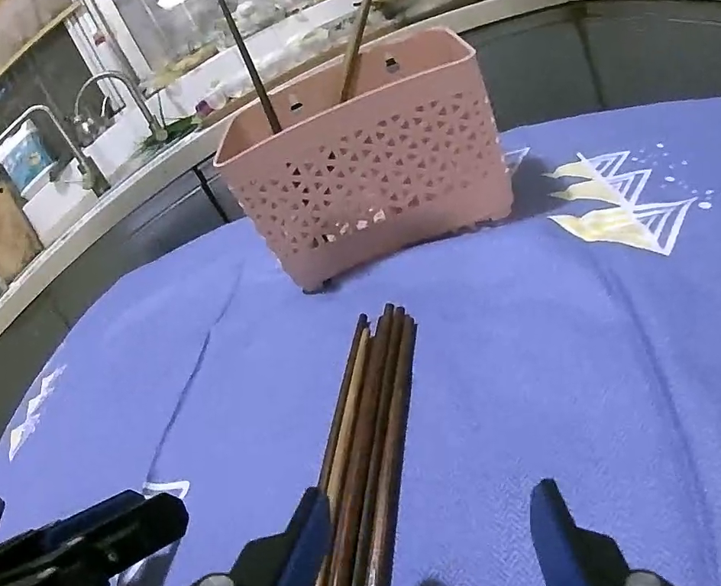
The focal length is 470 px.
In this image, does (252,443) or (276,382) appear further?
(276,382)

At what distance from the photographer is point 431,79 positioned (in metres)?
0.236

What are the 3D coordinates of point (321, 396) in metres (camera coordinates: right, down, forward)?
(-0.020, 0.050, 0.229)

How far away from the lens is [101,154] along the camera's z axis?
113.8 cm

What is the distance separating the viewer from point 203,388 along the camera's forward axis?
0.285 meters

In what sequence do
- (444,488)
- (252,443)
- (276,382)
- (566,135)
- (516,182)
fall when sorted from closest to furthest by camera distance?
(444,488) → (252,443) → (276,382) → (516,182) → (566,135)

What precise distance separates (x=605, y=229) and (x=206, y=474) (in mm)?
250

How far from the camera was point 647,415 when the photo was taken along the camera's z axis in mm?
139

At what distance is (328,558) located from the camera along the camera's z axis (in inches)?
5.88

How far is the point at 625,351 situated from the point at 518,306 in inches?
2.33

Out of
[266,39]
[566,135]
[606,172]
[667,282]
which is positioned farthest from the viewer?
[266,39]

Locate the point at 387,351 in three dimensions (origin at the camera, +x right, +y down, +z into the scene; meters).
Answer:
(0.013, 0.028, 0.224)

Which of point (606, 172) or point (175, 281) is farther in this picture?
point (175, 281)

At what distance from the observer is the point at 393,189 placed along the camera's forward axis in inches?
10.77

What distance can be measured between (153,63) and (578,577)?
1.532m

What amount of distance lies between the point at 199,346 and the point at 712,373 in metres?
0.314

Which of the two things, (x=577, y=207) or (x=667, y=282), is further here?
(x=577, y=207)

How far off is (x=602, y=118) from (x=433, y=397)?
12.89 inches

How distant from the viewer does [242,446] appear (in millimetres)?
227

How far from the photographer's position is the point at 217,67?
112.3 cm

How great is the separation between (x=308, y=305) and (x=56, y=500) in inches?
9.77

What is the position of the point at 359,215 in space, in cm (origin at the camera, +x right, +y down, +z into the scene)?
(-0.1, -4.7, 28.2)

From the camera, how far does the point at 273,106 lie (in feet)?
1.082
